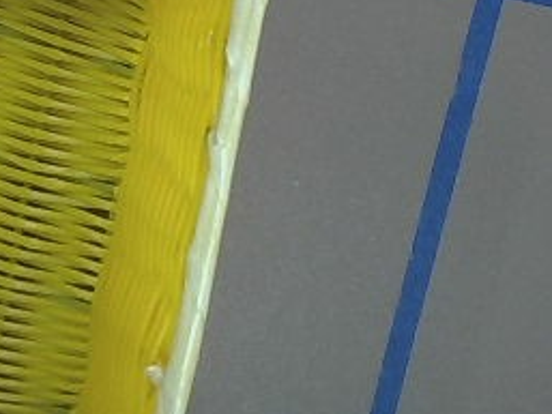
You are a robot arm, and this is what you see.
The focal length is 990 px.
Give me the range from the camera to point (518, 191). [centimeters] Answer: Roughly 37.8 centimeters from the viewpoint.
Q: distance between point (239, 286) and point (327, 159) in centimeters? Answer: Looks like 5.9 centimeters.
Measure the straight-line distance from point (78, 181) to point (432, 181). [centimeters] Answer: Best guess: 13.1 centimeters.
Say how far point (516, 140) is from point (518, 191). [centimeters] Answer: Straight line: 2.0 centimeters.
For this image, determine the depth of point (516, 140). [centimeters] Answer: Depth: 37.2 centimeters.
